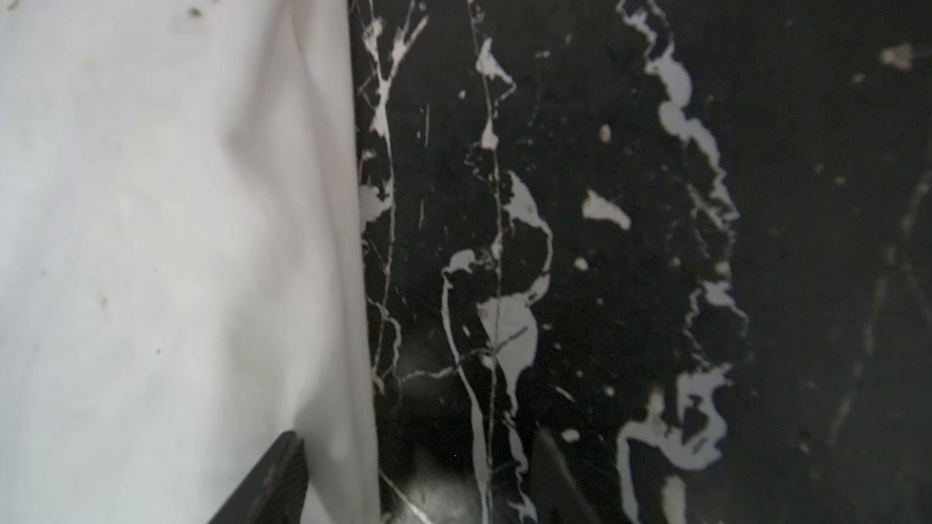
For the TCP to aim directly at the white cloth at [119, 307], the required in-plane correction is 7.7 centimeters to the left and 2.5 centimeters up.
